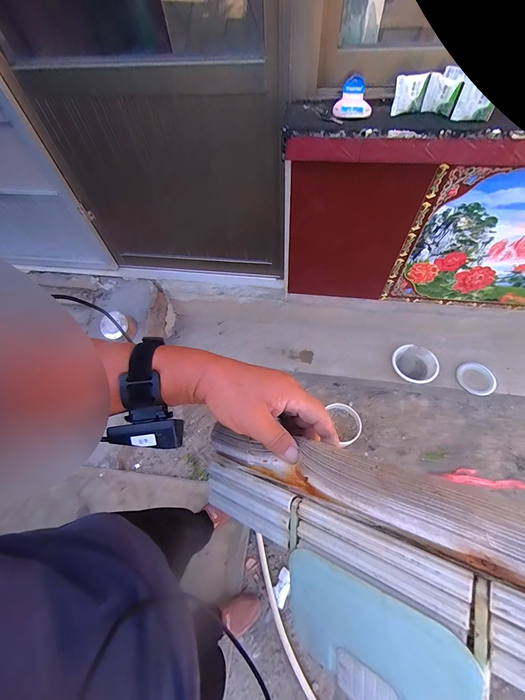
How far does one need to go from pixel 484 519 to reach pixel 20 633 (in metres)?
0.294

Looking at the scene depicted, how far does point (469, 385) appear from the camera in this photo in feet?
4.180

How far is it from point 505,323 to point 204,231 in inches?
62.90

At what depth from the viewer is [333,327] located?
1.372 meters

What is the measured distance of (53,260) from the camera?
1661 millimetres

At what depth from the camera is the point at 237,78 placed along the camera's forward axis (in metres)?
0.741

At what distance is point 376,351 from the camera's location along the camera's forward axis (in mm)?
1372

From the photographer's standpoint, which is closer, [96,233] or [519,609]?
[519,609]

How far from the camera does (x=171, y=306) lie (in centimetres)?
153.4

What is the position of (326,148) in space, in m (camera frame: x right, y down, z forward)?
(0.155, -0.489, 0.706)

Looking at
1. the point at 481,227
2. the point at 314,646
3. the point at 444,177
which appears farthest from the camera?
the point at 481,227

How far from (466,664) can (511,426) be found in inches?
57.09

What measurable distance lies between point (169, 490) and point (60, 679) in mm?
1156

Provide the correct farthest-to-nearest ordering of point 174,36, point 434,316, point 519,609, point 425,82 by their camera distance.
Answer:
point 174,36 > point 434,316 > point 425,82 > point 519,609

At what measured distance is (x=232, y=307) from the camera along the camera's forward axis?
1473 millimetres

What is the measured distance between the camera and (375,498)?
21.7cm

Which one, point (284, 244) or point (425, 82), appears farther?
point (284, 244)

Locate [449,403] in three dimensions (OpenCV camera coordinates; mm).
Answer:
(861, 244, 1337)

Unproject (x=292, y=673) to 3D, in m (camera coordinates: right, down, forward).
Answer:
(0.097, 1.045, 0.940)

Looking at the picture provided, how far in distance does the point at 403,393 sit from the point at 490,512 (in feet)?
4.243

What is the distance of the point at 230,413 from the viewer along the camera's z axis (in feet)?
0.900

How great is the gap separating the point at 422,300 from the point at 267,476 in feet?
3.821
